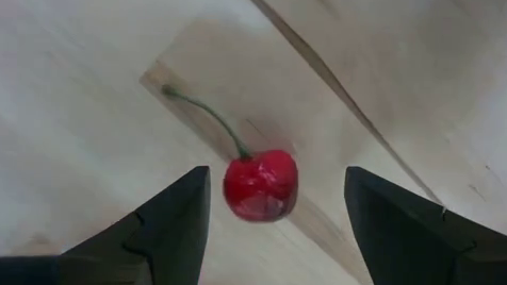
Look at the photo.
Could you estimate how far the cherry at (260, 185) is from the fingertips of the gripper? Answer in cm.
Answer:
That's about 1.1 centimetres.
